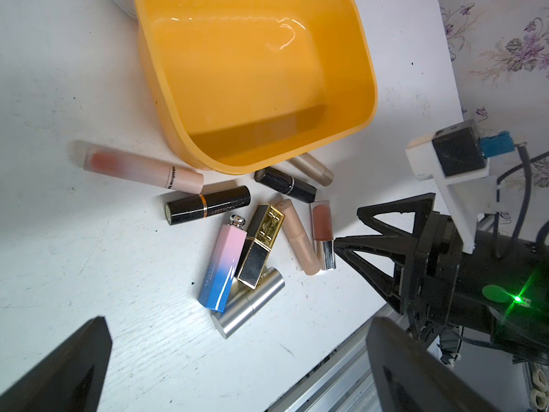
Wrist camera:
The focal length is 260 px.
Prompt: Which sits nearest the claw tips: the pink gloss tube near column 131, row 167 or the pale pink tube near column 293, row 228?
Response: The pink gloss tube.

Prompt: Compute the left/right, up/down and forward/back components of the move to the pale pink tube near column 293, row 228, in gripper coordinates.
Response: 5.1 cm right, then 7.7 cm down, then 16.6 cm forward.

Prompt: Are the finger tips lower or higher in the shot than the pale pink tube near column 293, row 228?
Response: Lower.

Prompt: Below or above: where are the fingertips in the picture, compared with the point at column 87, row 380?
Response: Above.

